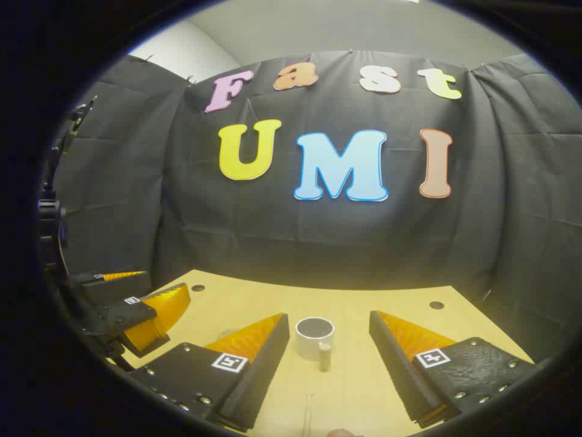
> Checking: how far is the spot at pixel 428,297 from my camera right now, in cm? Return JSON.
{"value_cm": 49.3}
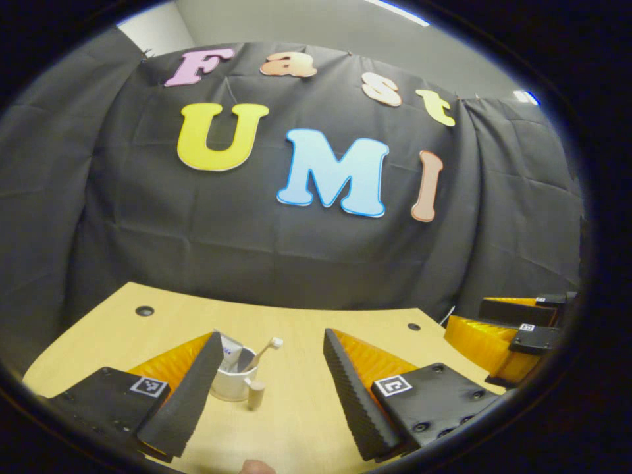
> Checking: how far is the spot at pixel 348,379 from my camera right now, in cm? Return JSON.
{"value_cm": 8.1}
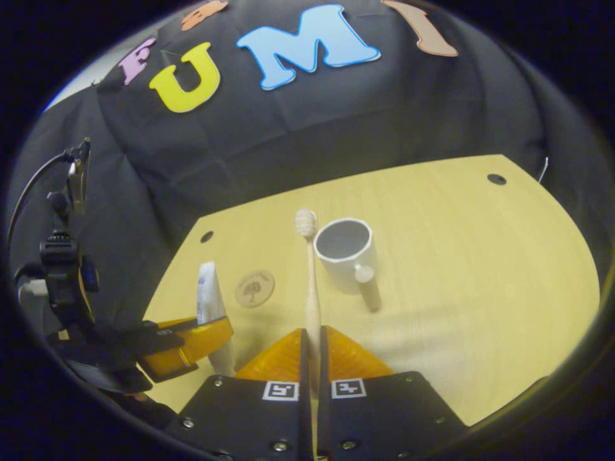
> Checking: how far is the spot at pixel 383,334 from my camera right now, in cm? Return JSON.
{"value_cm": 22.6}
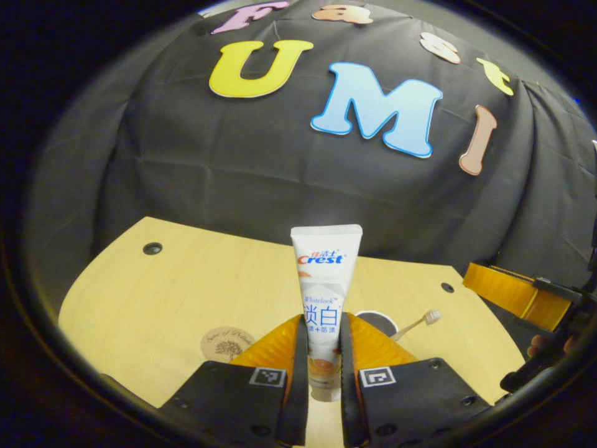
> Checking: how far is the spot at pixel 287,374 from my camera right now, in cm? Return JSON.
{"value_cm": 6.3}
